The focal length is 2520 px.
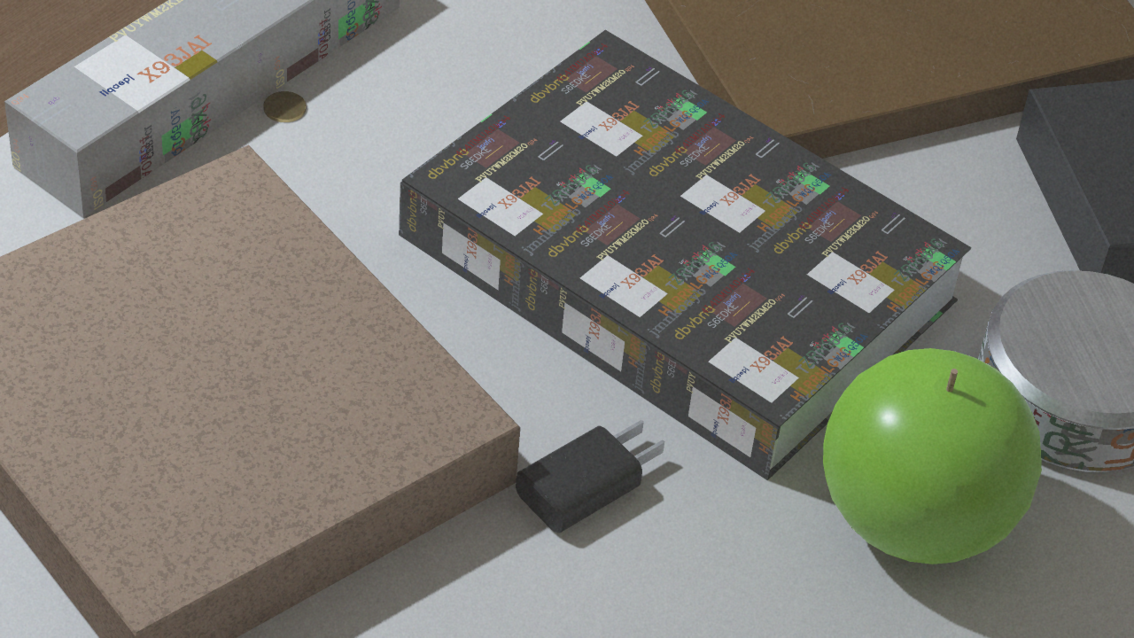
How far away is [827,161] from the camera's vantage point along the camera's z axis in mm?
1068

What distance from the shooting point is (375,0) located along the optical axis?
114.6 cm

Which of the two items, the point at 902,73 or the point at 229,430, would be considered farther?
the point at 902,73

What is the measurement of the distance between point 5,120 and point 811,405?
45.38 inches

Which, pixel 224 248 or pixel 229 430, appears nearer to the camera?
pixel 229 430

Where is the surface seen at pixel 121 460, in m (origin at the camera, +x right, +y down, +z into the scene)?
(-0.164, 0.052, 0.928)

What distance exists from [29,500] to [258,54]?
264mm

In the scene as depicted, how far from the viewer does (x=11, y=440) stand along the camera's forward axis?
36.64 inches

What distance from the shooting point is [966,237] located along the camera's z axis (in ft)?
3.569

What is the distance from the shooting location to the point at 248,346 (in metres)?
0.970

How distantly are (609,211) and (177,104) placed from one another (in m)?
0.191

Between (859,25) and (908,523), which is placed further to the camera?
(859,25)

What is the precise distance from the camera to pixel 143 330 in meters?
0.972

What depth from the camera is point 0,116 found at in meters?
1.992

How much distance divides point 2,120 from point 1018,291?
45.89 inches

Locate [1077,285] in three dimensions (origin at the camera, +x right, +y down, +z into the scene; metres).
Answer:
(0.207, -0.013, 1.023)

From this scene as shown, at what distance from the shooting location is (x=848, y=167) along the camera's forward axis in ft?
3.653
